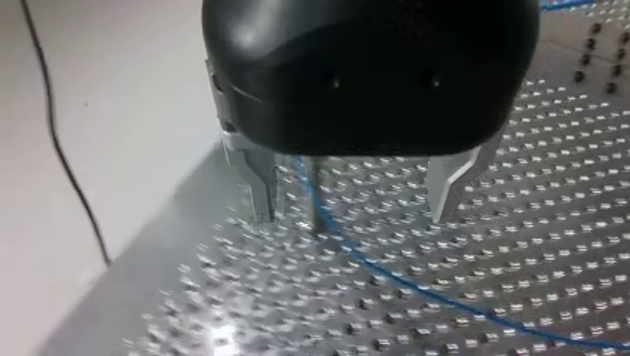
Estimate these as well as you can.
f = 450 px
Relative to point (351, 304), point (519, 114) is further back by 4 inches.
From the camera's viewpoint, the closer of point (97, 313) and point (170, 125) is point (97, 313).
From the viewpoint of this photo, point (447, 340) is 12 inches away.
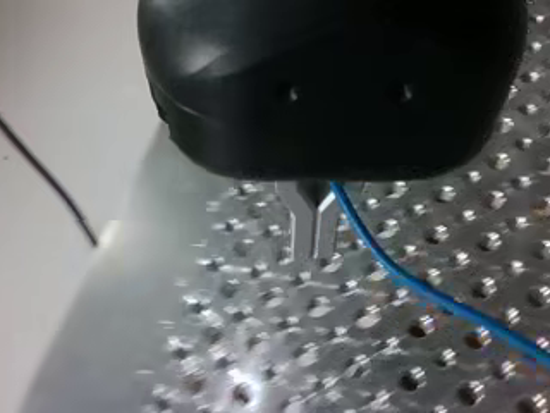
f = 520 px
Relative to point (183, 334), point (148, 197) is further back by 2 inches.
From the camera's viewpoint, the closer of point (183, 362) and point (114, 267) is point (183, 362).
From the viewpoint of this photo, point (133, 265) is 10 inches away.
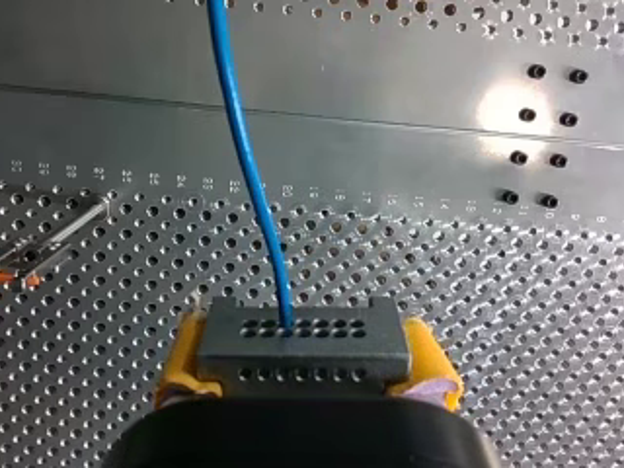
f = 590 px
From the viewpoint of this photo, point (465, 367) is 19 inches away.
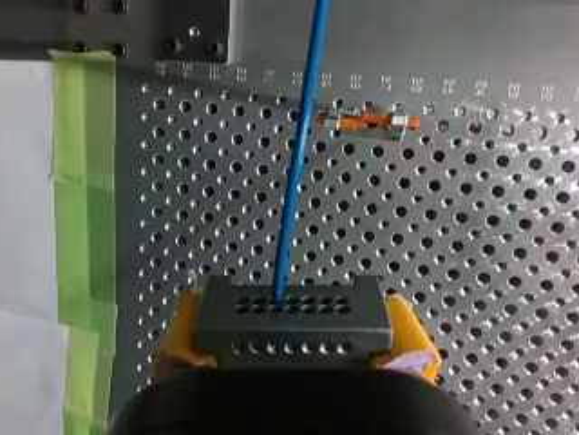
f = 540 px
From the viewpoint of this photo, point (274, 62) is 15 inches away.
